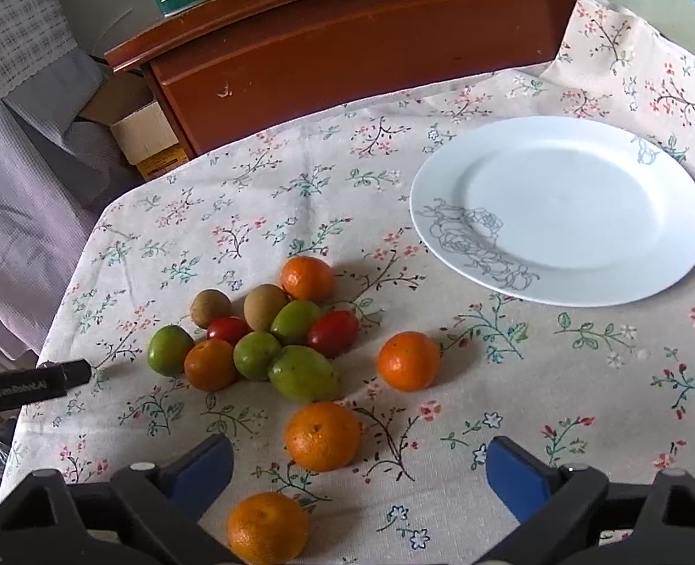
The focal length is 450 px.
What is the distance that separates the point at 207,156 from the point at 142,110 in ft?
0.606

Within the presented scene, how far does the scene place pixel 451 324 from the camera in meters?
0.243

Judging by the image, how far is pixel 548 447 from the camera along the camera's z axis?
0.181 meters

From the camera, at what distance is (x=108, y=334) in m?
0.333

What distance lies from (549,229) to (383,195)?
130 mm

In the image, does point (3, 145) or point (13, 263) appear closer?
point (3, 145)

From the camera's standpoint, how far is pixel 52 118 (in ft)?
1.652

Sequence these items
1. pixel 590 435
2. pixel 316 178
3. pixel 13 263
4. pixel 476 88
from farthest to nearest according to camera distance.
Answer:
pixel 13 263 → pixel 476 88 → pixel 316 178 → pixel 590 435

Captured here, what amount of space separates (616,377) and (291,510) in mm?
167

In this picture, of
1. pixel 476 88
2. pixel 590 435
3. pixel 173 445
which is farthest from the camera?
pixel 476 88

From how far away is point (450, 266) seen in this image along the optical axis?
275mm

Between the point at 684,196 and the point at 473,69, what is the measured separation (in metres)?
0.255

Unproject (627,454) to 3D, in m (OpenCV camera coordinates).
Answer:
(0.127, 0.074, 0.165)

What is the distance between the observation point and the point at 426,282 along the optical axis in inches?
10.74

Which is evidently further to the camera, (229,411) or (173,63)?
(173,63)

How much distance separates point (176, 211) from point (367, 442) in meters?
0.324

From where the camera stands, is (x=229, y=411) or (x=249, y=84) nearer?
(x=229, y=411)

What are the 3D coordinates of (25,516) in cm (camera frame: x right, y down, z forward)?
(-6.3, 4.2, 6.2)

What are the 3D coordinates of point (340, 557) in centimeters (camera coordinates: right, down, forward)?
(-0.4, 11.9, 17.2)

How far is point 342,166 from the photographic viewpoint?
1.279 ft

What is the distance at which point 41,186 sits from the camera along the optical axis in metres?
0.515

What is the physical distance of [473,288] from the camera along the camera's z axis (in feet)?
0.837

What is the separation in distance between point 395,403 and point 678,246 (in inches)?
7.78
